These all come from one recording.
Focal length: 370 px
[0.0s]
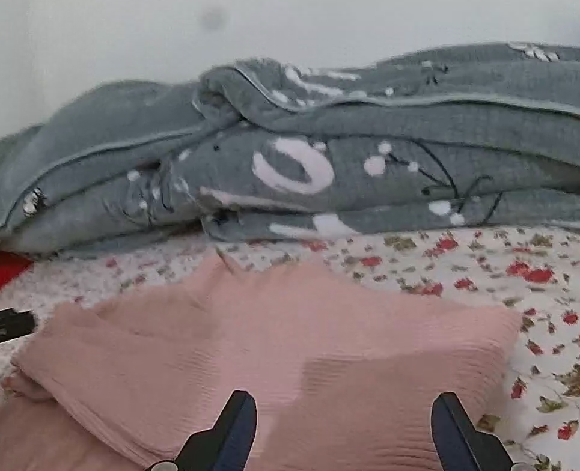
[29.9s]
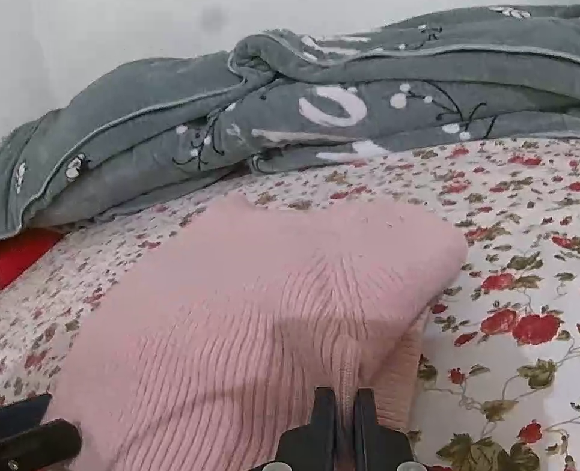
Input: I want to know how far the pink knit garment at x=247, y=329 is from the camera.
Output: 146 millimeters
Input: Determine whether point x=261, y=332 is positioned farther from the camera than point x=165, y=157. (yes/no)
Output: no
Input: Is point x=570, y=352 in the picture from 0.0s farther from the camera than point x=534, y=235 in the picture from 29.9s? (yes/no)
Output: no
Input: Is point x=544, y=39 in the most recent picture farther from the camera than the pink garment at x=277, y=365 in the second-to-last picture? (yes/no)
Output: yes
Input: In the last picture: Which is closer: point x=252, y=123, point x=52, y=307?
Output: point x=52, y=307
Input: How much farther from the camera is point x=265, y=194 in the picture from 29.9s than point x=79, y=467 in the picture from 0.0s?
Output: 344 millimeters
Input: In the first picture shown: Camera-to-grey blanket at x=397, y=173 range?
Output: 364 millimeters
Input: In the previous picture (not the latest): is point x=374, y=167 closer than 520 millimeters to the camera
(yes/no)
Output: yes
